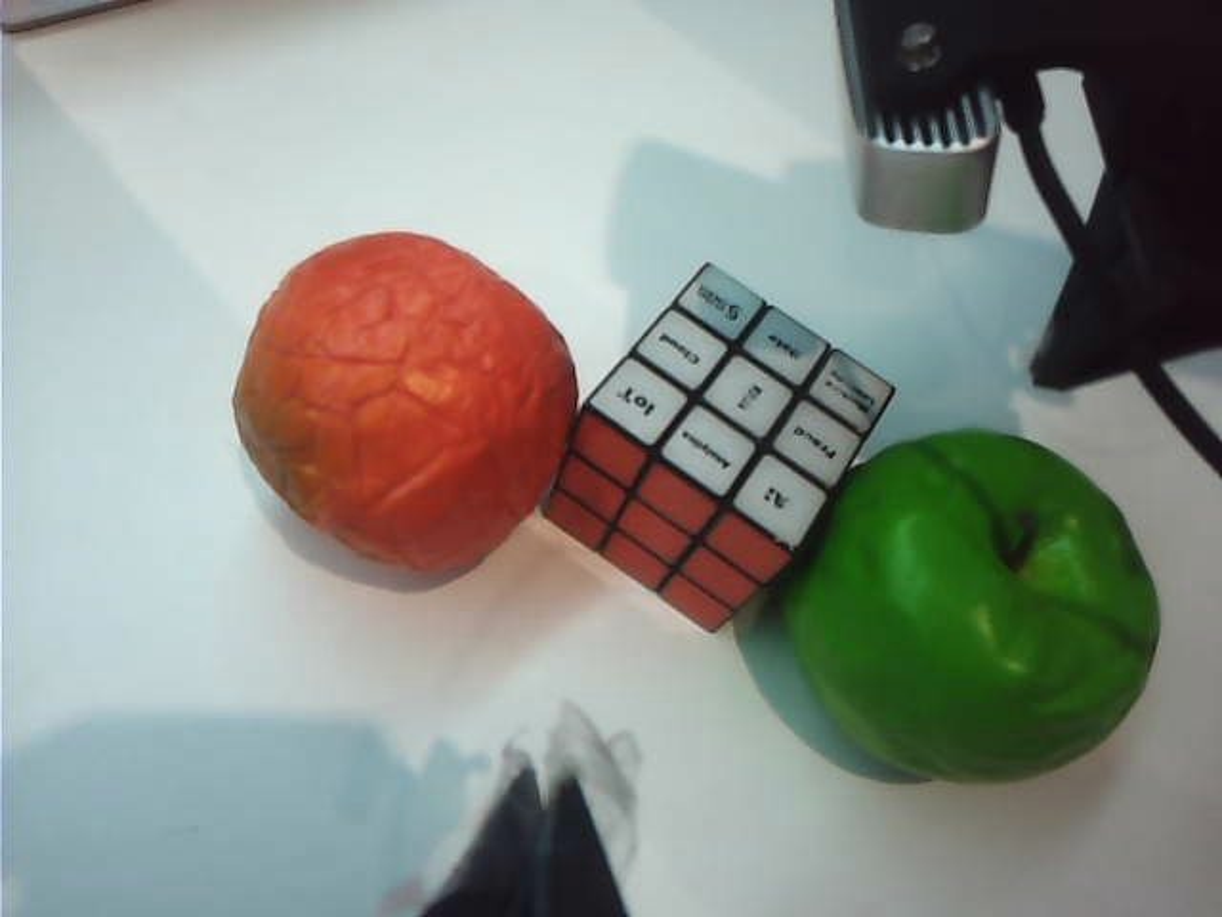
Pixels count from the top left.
1. How wide do my fingers need to spread to hold the orange fruit at 405,396? (Unit: cm) Digits only.
7
2. Would a ruler show the cube at 711,449 as wider than 4 cm? Return a boolean.
True
3. Q: distance between the green apple at 969,606 and the orange fruit at 405,396? (Unit: cm) Digits only.
12
